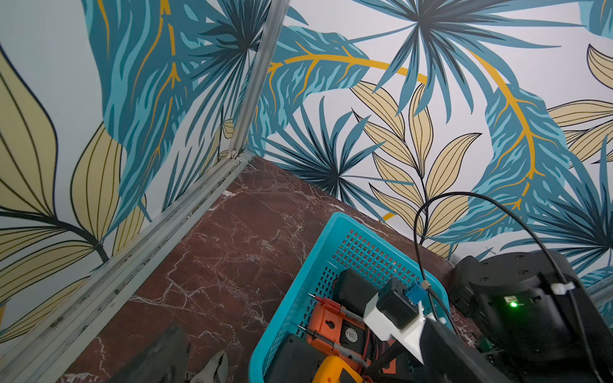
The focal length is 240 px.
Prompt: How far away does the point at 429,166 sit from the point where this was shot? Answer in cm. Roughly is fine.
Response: 70 cm

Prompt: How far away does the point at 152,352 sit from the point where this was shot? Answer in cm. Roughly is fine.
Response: 8 cm

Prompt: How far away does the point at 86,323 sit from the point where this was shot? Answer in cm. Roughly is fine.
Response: 31 cm

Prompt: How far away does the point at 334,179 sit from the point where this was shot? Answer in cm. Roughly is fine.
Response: 77 cm

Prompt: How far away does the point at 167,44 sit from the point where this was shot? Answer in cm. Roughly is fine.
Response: 30 cm

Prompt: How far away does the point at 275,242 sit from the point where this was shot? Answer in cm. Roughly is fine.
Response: 52 cm

